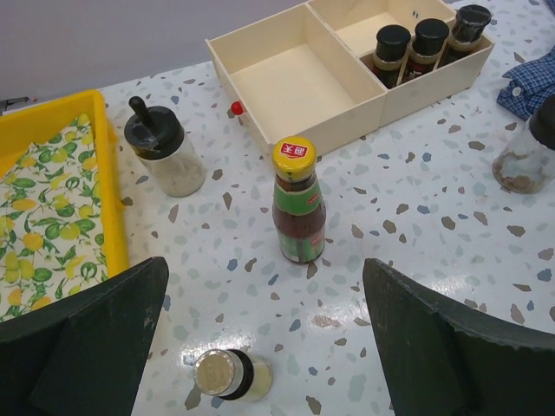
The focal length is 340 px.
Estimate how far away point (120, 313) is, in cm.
10.5
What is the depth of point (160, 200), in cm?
46.3
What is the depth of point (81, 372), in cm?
8.4
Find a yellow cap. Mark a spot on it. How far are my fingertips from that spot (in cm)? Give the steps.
Where the fingertips would meet: pixel (264, 266), depth ≈ 14.8 cm
Yellow cap: pixel (293, 156), depth ≈ 24.4 cm
Ahead = object depth - fingertip depth = 24.4 - 14.8 = 9.6 cm
Right of the fingertips ≈ 1.6 cm
Down from the fingertips ≈ -6.4 cm
Total distance = √(ahead² + right² + down²) = √(9.6² + 1.6² + (-6.4)²) = 11.6 cm
